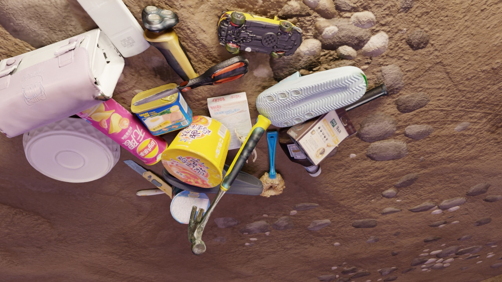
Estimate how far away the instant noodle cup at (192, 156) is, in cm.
78.8
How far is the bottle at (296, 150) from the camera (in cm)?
91.8
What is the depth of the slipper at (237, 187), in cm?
90.3
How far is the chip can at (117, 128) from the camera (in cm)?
75.7
